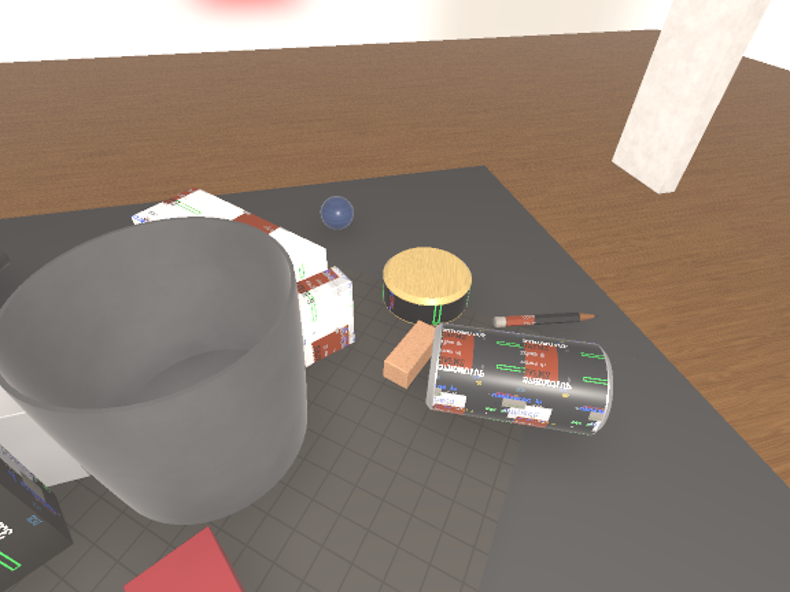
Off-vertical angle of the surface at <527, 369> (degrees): 62°
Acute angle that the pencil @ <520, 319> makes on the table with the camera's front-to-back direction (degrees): 82°
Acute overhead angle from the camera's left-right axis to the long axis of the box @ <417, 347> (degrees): 58°
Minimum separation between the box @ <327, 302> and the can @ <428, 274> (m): 0.048 m
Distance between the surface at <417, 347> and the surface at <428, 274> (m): 0.081 m
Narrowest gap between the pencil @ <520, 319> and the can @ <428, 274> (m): 0.028 m
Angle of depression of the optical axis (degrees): 43°
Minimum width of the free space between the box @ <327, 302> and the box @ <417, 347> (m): 0.043 m
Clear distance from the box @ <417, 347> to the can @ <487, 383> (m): 0.004 m
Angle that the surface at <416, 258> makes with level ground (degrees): 0°
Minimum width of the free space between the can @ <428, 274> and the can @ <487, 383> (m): 0.037 m
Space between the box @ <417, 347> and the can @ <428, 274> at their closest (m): 0.010 m
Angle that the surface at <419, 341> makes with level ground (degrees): 1°
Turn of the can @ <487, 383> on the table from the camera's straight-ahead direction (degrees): 83°
